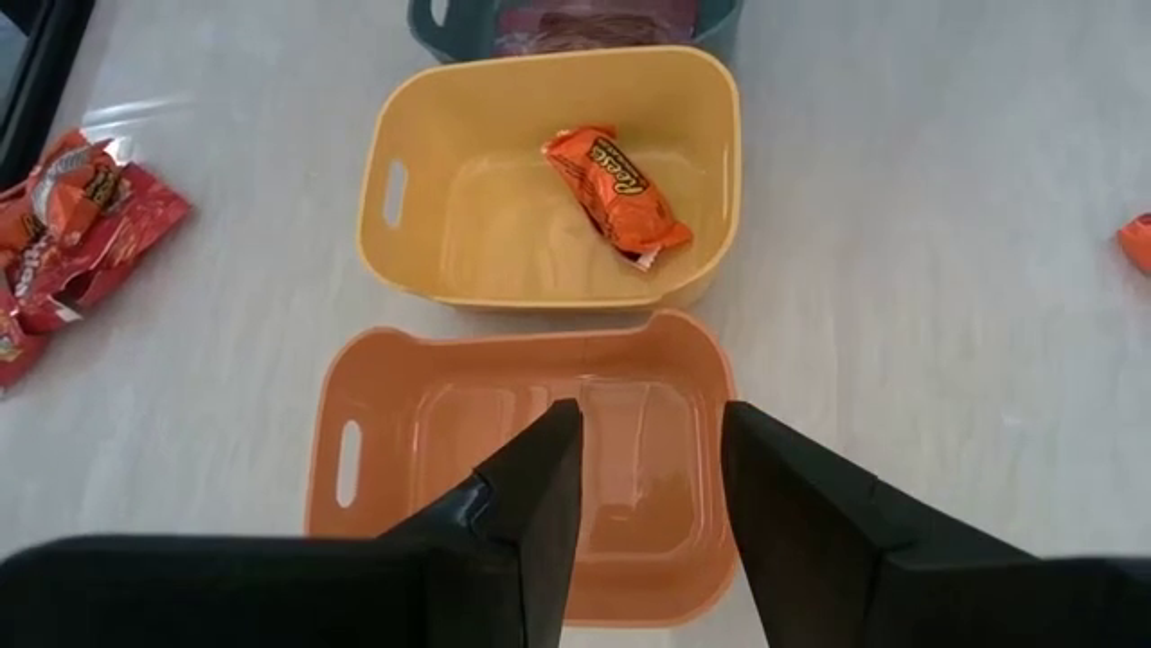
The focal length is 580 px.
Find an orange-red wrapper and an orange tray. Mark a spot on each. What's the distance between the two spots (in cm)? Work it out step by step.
Orange-red wrapper: at (621, 198), depth ≈ 26.0 cm
Orange tray: at (437, 398), depth ≈ 26.9 cm
Offset in the image plane ≈ 12.3 cm
Depth offset = 26.9 − 26.0 = 0.9 cm
Straight-line distance = √(offset in the image plane² + depth offset²) = √(12.3² + 0.9²) = 12.3 cm
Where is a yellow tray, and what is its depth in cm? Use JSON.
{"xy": [481, 240], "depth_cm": 29.1}
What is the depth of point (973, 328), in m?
0.238
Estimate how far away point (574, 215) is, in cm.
28.5
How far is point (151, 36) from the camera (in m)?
0.398
